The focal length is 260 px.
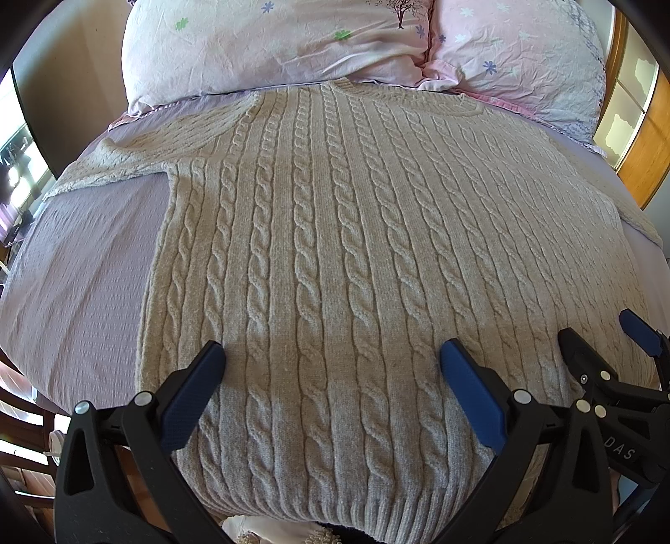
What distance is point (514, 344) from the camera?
115 mm

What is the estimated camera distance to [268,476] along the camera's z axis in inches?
3.38

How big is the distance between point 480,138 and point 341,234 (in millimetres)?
196

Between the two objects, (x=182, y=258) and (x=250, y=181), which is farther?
(x=250, y=181)

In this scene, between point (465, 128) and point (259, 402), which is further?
point (465, 128)

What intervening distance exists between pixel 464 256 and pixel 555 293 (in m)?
0.077

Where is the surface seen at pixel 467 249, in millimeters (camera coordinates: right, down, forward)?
(83, -16, 146)

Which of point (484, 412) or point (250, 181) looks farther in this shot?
point (250, 181)

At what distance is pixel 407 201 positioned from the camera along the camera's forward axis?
0.542ft

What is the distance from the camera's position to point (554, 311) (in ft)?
0.398

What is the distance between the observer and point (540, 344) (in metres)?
0.112

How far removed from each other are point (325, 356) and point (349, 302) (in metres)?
0.030

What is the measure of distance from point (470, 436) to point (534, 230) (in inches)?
6.19

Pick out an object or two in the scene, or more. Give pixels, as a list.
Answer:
- beige cable-knit sweater (335, 234)
- lilac bedsheet (84, 260)

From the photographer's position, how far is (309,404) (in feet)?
0.346

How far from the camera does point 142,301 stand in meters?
0.130

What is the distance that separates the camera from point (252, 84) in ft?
0.940

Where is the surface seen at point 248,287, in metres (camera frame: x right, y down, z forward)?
(-0.046, 0.007, 0.133)
